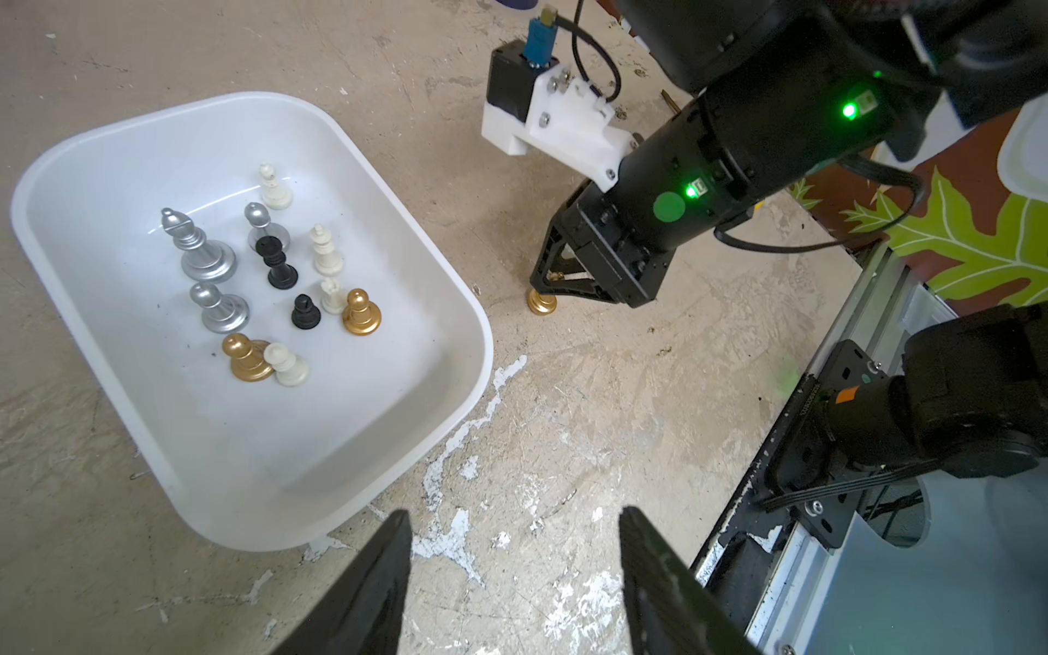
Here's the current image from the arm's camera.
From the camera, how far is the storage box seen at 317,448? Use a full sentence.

Along the camera's viewing axis, the storage box seen at 317,448 is 9.0 in out.

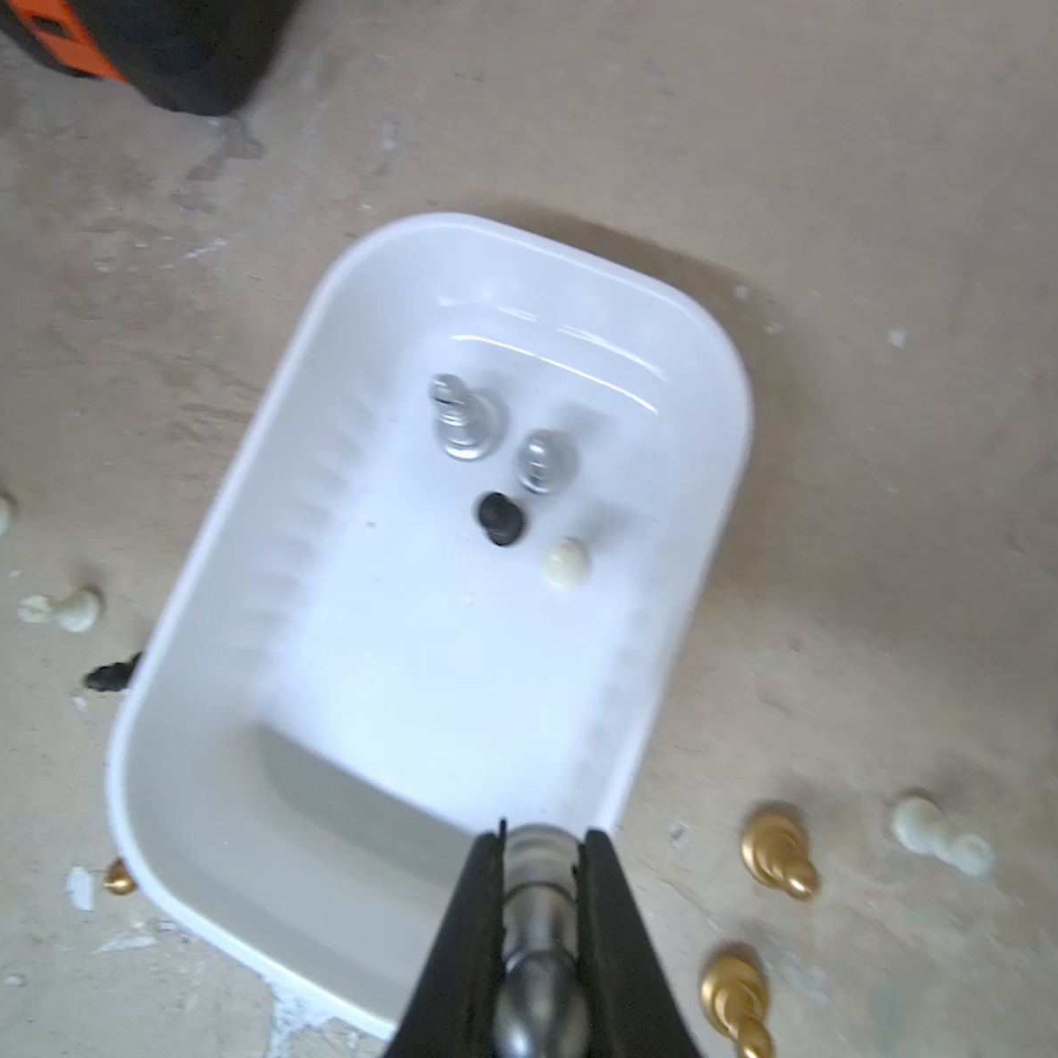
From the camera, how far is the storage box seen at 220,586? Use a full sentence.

Along the camera's viewing axis, the storage box seen at 220,586 is 8.6 in out.

